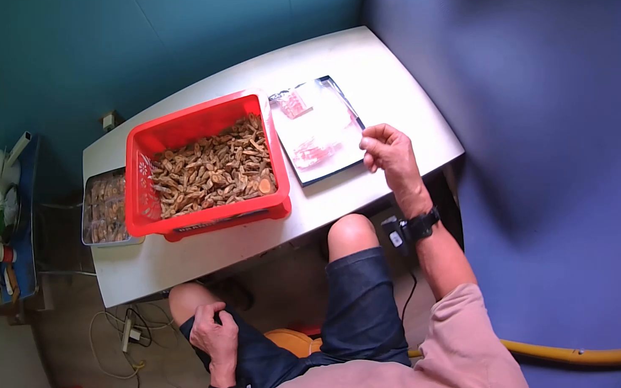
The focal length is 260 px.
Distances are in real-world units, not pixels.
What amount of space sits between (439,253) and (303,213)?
0.274 m

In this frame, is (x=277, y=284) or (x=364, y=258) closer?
(x=364, y=258)

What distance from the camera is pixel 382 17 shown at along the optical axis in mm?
568

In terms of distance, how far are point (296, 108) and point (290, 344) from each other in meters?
0.562

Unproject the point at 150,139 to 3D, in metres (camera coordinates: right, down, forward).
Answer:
(-0.320, -0.110, 0.440)

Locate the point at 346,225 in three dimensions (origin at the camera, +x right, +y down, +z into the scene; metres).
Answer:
(0.072, 0.061, 0.502)

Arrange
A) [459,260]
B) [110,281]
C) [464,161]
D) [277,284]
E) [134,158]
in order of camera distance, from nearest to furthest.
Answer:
[459,260] < [134,158] < [110,281] < [464,161] < [277,284]

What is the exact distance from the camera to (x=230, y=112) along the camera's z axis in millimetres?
461

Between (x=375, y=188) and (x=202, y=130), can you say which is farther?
(x=375, y=188)

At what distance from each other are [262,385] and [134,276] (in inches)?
14.67

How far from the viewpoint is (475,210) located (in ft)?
1.779

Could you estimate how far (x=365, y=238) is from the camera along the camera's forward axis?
1.540ft

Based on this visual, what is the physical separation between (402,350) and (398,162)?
1.280 feet

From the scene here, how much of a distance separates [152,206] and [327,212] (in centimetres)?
35.6

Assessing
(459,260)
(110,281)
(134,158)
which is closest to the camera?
(459,260)

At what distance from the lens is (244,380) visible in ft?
1.277

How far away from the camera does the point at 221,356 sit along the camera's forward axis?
36.6 centimetres

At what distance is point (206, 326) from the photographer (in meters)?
0.379

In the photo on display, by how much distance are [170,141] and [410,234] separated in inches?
19.63

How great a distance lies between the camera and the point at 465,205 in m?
0.577

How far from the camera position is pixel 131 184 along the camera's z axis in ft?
1.287

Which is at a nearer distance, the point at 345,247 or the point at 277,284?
the point at 345,247

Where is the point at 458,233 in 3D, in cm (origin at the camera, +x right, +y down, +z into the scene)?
(43.1, 11.3, 65.2)
